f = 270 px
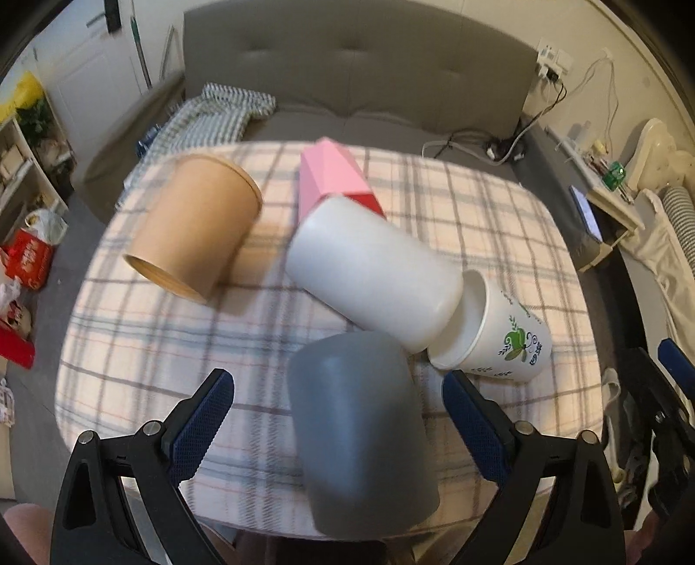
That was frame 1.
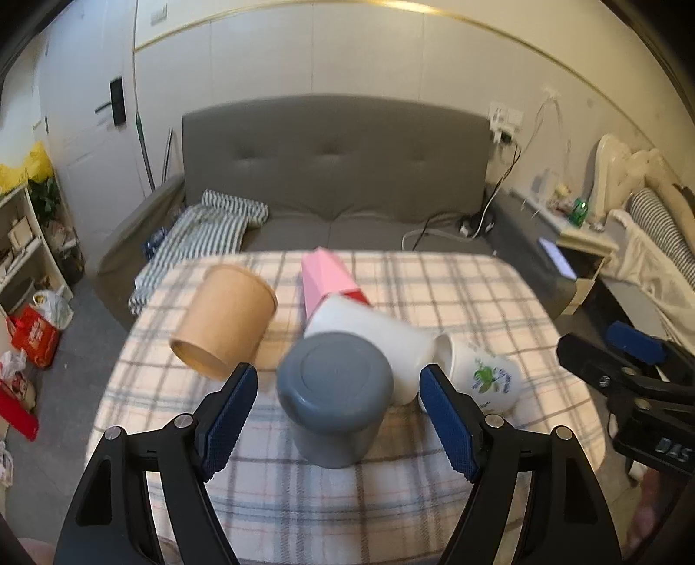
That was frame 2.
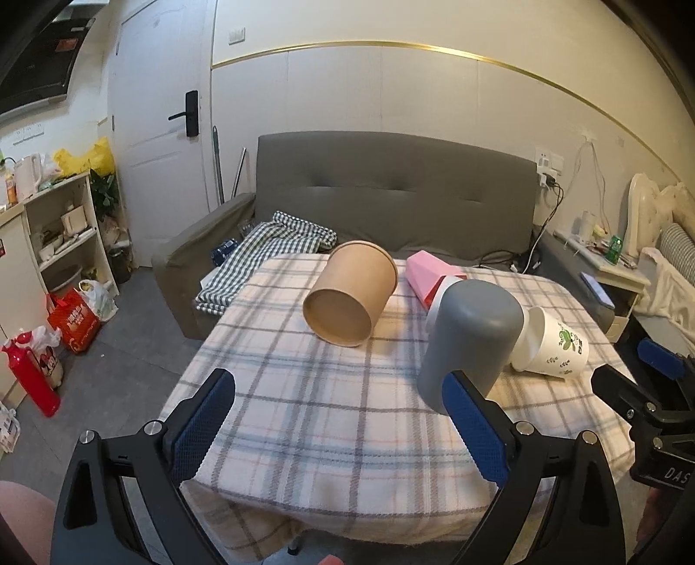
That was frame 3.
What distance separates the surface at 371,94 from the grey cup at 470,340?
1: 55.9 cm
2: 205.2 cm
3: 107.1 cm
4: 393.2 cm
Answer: 3
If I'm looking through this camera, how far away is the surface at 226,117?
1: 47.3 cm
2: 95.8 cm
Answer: 2
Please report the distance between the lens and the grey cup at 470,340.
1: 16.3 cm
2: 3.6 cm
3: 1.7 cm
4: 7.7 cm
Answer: 1
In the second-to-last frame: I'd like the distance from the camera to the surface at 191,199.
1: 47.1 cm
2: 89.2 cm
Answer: 2
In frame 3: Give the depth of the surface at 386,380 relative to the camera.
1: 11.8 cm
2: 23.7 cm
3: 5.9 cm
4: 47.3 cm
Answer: 2
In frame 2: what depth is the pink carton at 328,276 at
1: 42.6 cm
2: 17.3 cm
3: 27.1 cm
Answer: 3
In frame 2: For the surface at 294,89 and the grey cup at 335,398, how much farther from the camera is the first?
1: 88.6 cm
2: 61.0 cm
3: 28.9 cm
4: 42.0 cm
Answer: 2
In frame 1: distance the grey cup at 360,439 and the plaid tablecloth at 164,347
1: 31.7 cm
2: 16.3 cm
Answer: 2
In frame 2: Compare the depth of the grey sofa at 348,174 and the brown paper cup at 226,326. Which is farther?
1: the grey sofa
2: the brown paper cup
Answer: 1
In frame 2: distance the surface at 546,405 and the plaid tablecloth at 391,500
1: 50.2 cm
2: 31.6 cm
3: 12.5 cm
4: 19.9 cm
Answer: 4
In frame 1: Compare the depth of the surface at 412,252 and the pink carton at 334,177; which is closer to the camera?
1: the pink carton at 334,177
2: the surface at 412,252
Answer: 2
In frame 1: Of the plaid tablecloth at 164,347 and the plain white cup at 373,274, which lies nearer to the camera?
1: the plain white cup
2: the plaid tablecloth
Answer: 1
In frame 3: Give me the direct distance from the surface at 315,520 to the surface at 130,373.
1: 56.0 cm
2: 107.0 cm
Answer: 2
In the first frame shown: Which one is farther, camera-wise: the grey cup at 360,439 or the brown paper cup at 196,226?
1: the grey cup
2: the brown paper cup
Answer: 2
